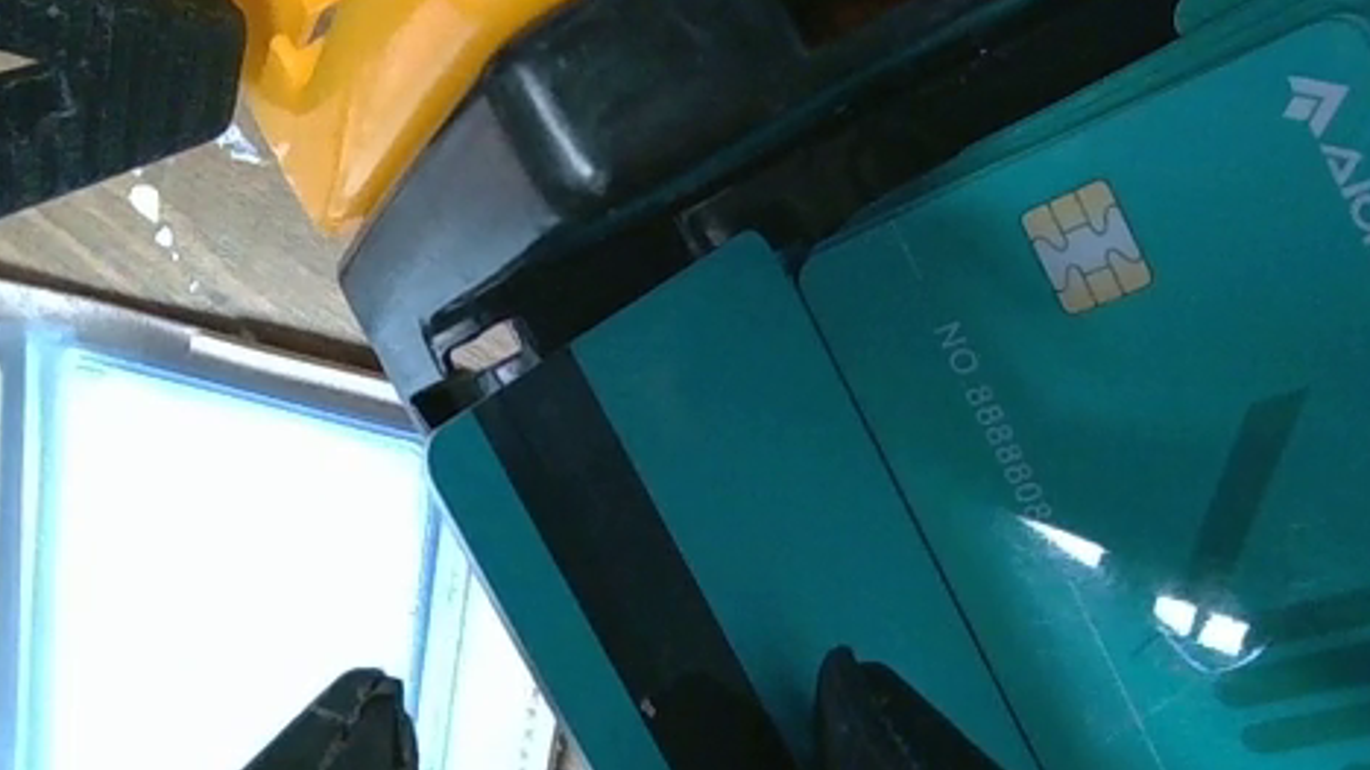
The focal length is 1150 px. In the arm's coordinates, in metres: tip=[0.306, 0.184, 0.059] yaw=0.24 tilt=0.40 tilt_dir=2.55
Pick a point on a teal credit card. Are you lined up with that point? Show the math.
Teal credit card: pixel (1195, 382)
Going straight down, the gripper lands at: (616, 729)
Gap right in the picture ≈ 0.048 m
Gap up in the picture ≈ 0.026 m
Picture right, in the arm's axes = (cos(yaw), sin(yaw)) = (cos(0.24), sin(0.24)) = (0.971, 0.238)
Picture up, in the arm's axes = (-sin(yaw), cos(yaw)) = (-0.238, 0.971)
Move = gap right · picture right + gap up · picture up = 0.048 · (0.971, 0.238) + 0.026 · (-0.238, 0.971) = (0.040, 0.037) m
New position = tip + move = (0.306, 0.184) + (0.040, 0.037) = (0.346, 0.221) m
Length of the move = √(0.040² + 0.037²) = 0.054 m
Lined up (within 0.02 m)? 0.054 ≥ 0.02, so no
